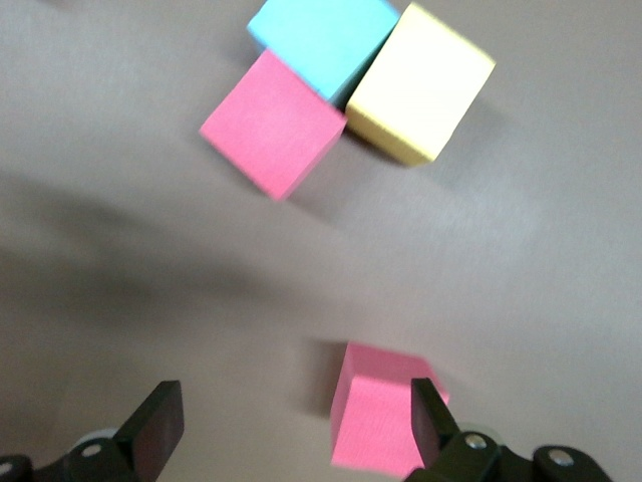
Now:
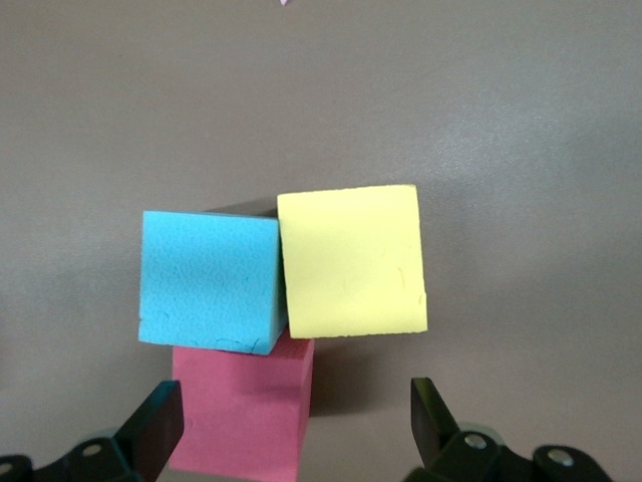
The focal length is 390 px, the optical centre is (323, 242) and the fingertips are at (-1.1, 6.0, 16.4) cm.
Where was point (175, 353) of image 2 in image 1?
[263, 54]
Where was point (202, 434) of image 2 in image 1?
[239, 115]
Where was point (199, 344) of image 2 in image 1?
[284, 61]
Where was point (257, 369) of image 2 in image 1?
[311, 104]
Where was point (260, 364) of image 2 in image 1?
[316, 102]
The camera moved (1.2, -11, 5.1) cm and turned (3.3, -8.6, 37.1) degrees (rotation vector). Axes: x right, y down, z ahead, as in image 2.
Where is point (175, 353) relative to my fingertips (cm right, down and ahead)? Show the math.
Match in image 1: (263, 54)
Lens distortion: small
Without the rotation = (263, 54) rotated by (-3.3, 8.6, -37.1) degrees = (230, 137)
Shift in y = 137 − 353 = -216 px
Pixels from centre = 137 − 242 = -105 px
Depth = (focal length × move down − pixels from centre × move ahead) ÷ shift = (390 × (-11) − (-105) × 5.1) ÷ (-216) = (-4290 − (-535.5)) ÷ (-216) = -3754.5 ÷ (-216) = 17.4 cm
Right of the camera = (x − centre x) × depth ÷ focal length = (175 − 323) × 17.4 ÷ 390 = -6.6 cm
Down from the camera = (y − centre y) × depth ÷ focal length = (353 − 242) × 17.4 ÷ 390 = 5.0 cm
From the fingertips = (right, down, depth) − fingertips = (-6.6, 5.0, 17.4) − (-1.1, 6.0, 16.4) = (-5.5, -1.0, 1.0) cm
Between the fingers? no
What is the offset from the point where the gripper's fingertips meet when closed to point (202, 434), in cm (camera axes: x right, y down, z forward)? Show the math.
Match in image 1: (239, 115)
Lens distortion: small
Without the rotation = (239, 115) rotated by (-3.3, 8.6, -37.1) degrees = (246, 196)
Shift in y = 196 − 434 = -238 px
Pixels from centre = 196 − 242 = -46 px
Depth = (focal length × move down − pixels from centre × move ahead) ÷ shift = (390 × (-11) − (-46) × 5.1) ÷ (-238) = (-4290 − (-234.6)) ÷ (-238) = -4055.4 ÷ (-238) = 17.0 cm
Right of the camera = (x − centre x) × depth ÷ focal length = (202 − 323) × 17.0 ÷ 390 = -5.3 cm
Down from the camera = (y − centre y) × depth ÷ focal length = (434 − 242) × 17.0 ÷ 390 = 8.4 cm
From the fingertips = (right, down, depth) − fingertips = (-5.3, 8.4, 17.0) − (-1.1, 6.0, 16.4) = (-4.2, 2.4, 0.6) cm
Between the fingers? no
